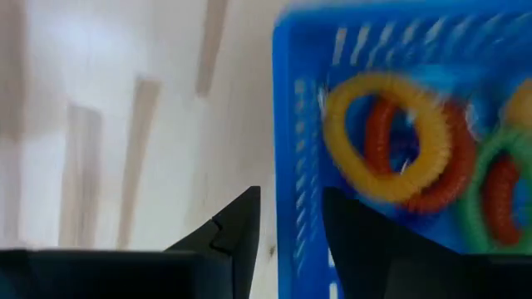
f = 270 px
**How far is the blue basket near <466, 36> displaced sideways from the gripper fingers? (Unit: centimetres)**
right by 6.0 cm

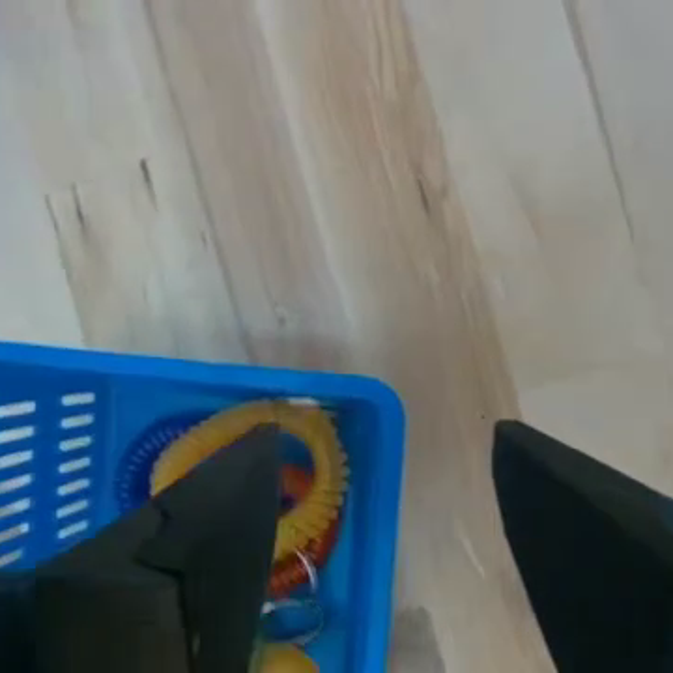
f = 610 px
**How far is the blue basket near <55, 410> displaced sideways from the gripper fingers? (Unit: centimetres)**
left by 9.6 cm

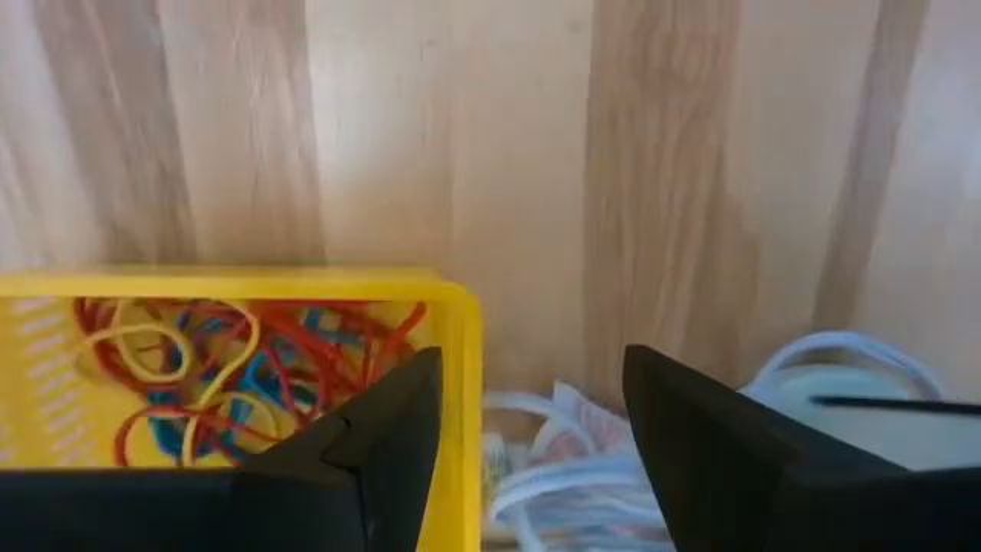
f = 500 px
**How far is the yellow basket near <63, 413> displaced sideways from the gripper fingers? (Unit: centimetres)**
left by 15.6 cm

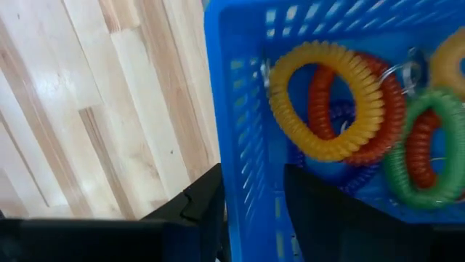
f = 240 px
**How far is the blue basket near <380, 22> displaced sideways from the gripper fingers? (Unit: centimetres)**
right by 6.1 cm

